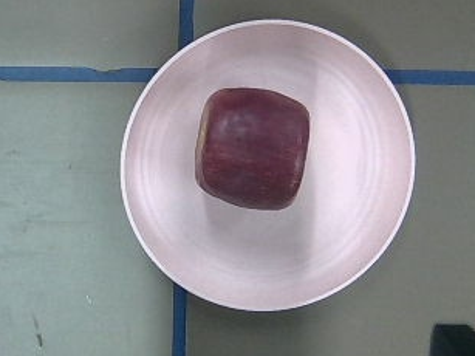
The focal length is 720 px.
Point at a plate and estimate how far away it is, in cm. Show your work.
Pixel: (240, 257)
Opposite edges: (121, 165), (413, 165)
Apparent span = 413 − 121 = 292 px
Real span ≈ 19.3 cm
Distance from the camera = focal length × real span ÷ apparent span = 720 × 19.3 ÷ 292 = 47.6 cm
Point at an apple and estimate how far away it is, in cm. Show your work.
Pixel: (254, 136)
Opposite edges: (241, 207), (262, 88)
Apparent span = √((262 − 241)² + (207 − 88)²) = 121 px
Real span ≈ 7.2 cm
Distance from the camera = focal length × real span ÷ apparent span = 720 × 7.2 ÷ 121 = 42.8 cm
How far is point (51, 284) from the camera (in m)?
0.515
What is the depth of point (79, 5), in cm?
47.8
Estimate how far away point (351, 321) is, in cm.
52.8
